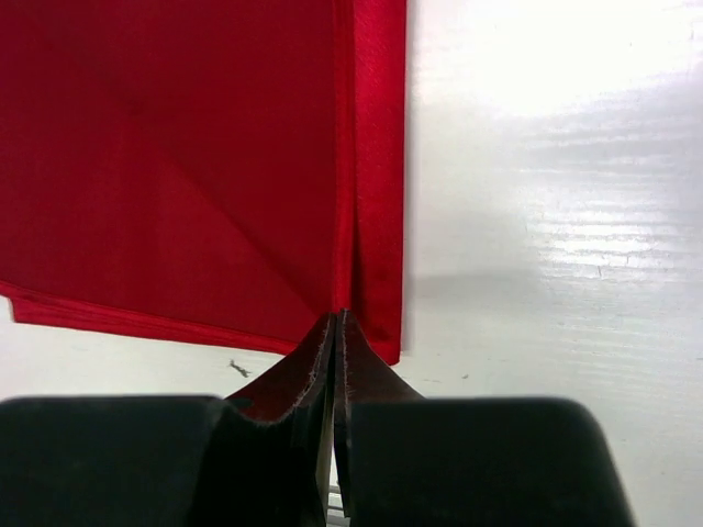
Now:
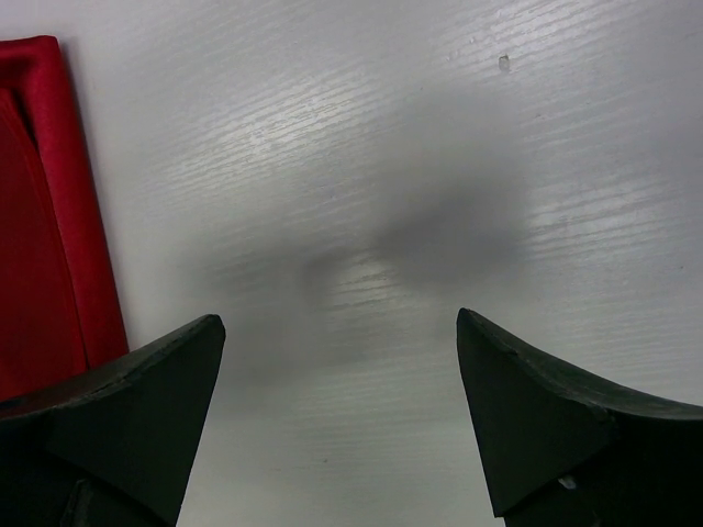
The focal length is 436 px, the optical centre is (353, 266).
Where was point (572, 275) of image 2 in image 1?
out of view
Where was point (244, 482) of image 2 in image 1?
hidden
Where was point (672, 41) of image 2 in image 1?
out of view
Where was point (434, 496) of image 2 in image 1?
hidden
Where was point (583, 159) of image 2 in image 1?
out of view
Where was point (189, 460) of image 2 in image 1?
on the gripper
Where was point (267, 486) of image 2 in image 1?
hidden
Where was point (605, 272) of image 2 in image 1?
out of view
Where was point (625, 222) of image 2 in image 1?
out of view
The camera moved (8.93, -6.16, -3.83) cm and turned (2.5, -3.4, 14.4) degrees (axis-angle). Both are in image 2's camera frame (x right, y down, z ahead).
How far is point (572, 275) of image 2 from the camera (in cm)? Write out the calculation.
In image 1: out of view, so can't triangulate
Depth ≈ 16.7 cm
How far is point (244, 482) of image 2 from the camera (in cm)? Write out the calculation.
In image 1: hidden, so can't triangulate
Depth ≈ 24.5 cm
